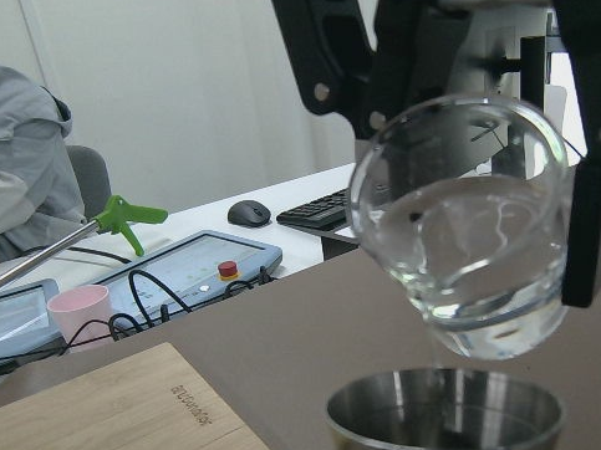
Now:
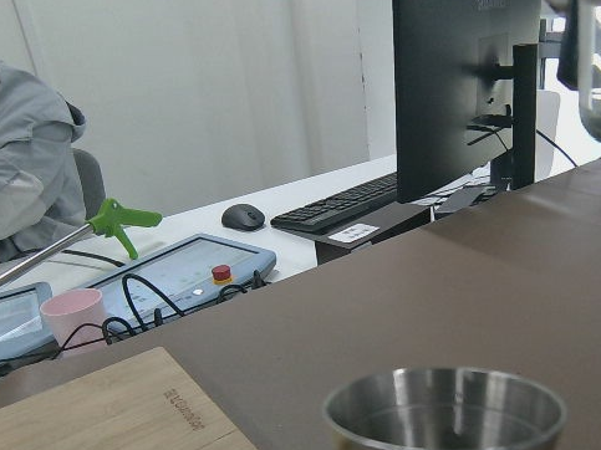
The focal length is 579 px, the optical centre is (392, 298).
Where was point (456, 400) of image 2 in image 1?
moved
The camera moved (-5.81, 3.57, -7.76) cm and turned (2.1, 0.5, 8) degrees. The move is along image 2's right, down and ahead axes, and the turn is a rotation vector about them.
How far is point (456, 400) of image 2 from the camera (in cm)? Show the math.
Same point in image 1: it moved, so can't triangulate
Depth: about 17.1 cm
